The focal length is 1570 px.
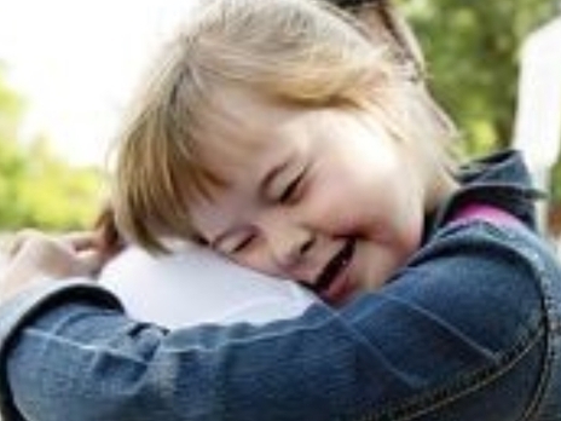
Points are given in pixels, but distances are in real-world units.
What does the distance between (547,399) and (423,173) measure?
41 centimetres

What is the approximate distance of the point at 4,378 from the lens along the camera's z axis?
140 centimetres

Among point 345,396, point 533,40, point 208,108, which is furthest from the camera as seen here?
point 533,40

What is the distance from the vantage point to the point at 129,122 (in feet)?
5.18

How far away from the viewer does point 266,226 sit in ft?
5.04

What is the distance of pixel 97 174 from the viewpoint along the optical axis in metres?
1.99

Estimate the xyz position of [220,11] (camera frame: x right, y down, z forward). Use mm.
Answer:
(-60, -201, 1597)

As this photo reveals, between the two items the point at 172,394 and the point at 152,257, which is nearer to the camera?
the point at 172,394

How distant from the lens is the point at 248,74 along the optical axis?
58.8 inches

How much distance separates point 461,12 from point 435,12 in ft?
1.46

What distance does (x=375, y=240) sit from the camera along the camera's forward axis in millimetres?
1543

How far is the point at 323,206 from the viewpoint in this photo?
5.01 ft

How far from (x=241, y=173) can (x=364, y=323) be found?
1.04 ft

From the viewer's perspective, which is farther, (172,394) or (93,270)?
(93,270)

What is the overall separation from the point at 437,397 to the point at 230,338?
0.58 ft

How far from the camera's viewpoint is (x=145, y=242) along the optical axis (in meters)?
1.55

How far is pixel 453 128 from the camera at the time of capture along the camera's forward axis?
198 centimetres

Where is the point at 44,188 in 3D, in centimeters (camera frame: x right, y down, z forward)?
(-871, -82, 5837)

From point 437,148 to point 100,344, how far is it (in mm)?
525

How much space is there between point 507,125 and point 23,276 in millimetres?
22425

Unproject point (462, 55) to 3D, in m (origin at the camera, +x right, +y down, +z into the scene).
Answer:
(2.70, -2.31, 23.36)

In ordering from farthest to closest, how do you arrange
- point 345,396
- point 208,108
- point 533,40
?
point 533,40
point 208,108
point 345,396

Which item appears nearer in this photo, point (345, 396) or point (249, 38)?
point (345, 396)
